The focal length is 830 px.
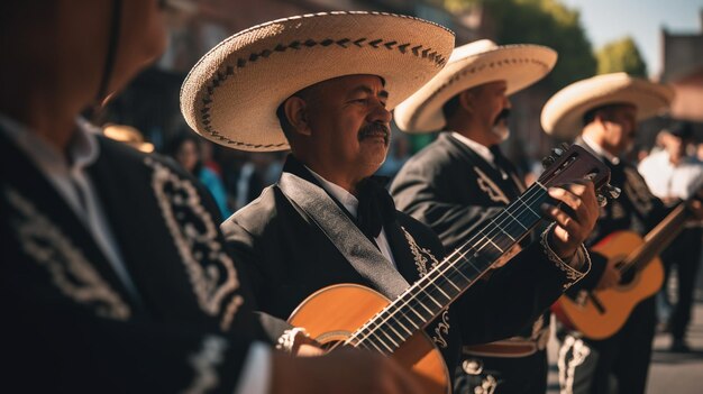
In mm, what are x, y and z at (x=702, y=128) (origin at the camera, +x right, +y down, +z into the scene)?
(12343, -2409, 29156)

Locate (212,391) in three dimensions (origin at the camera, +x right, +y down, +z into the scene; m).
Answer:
(-0.18, 0.25, 1.05)

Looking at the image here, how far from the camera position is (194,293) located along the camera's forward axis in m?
1.27

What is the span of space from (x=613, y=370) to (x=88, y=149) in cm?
433

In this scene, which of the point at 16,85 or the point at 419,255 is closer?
the point at 16,85

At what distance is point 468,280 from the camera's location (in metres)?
2.31

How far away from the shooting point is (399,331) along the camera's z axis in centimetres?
214

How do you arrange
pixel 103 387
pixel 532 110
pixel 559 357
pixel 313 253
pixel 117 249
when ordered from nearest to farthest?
pixel 103 387 → pixel 117 249 → pixel 313 253 → pixel 559 357 → pixel 532 110

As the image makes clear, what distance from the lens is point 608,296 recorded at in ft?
16.2

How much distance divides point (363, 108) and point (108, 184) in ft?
5.85

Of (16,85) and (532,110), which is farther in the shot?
(532,110)

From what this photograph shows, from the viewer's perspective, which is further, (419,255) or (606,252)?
(606,252)

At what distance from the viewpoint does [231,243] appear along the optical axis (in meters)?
2.50

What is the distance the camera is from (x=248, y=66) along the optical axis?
2727mm

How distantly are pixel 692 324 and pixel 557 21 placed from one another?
46248mm

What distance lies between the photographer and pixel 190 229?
1.35 m

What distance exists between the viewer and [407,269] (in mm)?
2688

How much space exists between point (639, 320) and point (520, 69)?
1.70 m

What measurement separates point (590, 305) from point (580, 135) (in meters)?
1.53

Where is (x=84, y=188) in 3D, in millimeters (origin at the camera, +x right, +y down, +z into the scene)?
(-382, -13, 1188)

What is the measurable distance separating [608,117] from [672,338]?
13.1 ft

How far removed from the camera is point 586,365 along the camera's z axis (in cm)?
486

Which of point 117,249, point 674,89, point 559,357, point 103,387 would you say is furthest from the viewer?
point 674,89
